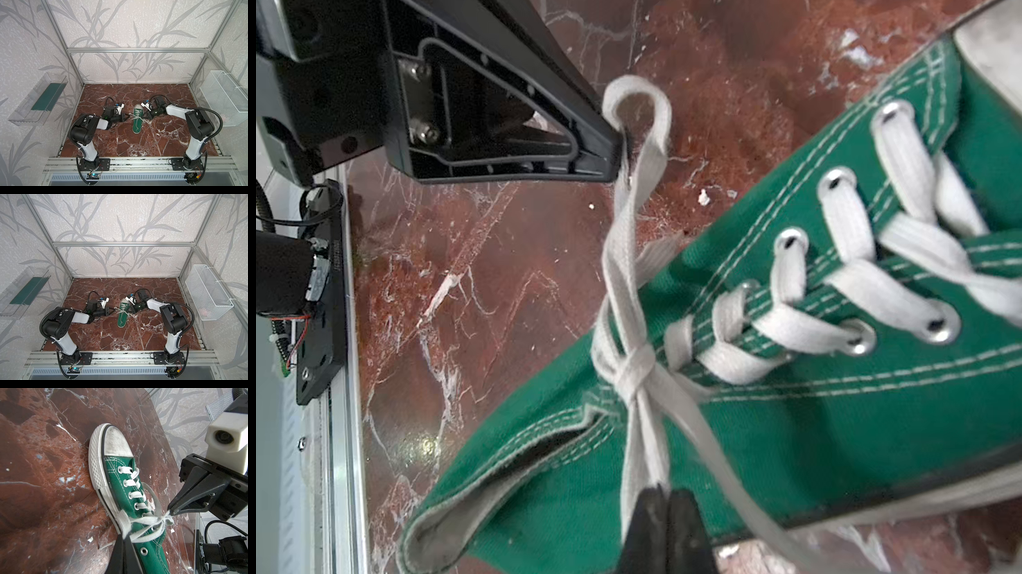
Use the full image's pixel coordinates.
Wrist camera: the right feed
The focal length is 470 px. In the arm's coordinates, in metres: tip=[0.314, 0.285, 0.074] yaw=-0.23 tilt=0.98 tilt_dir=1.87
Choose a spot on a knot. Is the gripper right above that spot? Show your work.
Knot: pixel (635, 375)
Where the gripper would land: (743, 486)
Gap right in the image ~ -0.008 m
Gap up in the image ~ 0.025 m
Image right, in the arm's axes = (cos(yaw), sin(yaw)) = (cos(-0.23), sin(-0.23)) = (0.974, -0.228)
Image up, in the arm's axes = (-sin(yaw), cos(yaw)) = (0.228, 0.974)
Move = gap right * image right + gap up * image up = -0.008 * (0.974, -0.228) + 0.025 * (0.228, 0.974) = (-0.002, 0.026) m
Target = tip + move = (0.314, 0.285) + (-0.002, 0.026) = (0.312, 0.311) m
Length of the move = sqrt((-0.002)**2 + 0.026**2) = 0.026 m
Lined up (within 0.02 m)? 0.026 >= 0.02, so no
